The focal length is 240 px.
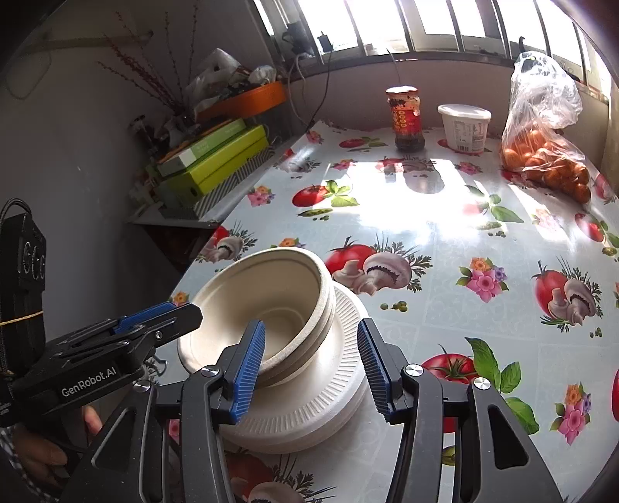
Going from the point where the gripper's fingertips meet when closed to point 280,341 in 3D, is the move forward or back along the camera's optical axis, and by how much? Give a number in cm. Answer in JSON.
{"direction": "forward", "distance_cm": 6.6}

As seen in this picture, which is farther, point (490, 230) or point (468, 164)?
point (468, 164)

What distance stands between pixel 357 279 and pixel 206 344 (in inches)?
6.38

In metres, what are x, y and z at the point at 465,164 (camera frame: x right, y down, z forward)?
(0.288, -0.181, 0.341)

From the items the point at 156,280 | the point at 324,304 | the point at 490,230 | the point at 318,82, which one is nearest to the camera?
the point at 324,304

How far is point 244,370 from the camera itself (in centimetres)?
8.1

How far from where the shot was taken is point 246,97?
1.741 feet

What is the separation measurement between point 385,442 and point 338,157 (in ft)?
1.70

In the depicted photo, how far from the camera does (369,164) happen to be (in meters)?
0.42

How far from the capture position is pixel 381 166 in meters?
0.40

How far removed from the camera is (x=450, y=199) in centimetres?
28.8

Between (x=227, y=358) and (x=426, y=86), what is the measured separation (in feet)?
2.34

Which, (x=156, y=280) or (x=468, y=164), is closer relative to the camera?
(x=468, y=164)

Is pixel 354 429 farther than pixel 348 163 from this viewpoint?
No

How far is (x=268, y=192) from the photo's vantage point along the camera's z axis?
1.466 feet

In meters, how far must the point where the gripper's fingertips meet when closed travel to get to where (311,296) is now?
0.06

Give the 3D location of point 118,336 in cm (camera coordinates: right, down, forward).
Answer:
(-10.3, 4.0, 9.3)

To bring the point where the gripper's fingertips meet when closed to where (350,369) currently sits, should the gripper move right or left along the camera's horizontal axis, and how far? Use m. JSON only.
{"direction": "right", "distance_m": 0.028}

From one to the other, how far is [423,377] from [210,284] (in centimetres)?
19.1

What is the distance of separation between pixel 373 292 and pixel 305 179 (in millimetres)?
307

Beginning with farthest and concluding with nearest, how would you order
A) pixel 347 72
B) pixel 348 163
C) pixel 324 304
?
pixel 347 72, pixel 348 163, pixel 324 304

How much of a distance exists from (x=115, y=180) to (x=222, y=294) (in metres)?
1.00

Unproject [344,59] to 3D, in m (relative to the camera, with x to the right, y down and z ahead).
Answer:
(0.102, -0.587, 0.494)

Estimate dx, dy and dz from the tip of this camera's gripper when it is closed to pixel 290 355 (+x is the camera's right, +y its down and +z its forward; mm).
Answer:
(-11, 14, -8)

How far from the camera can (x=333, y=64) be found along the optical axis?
0.52m

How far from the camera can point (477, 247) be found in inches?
8.67

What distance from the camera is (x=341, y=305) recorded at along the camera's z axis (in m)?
0.21
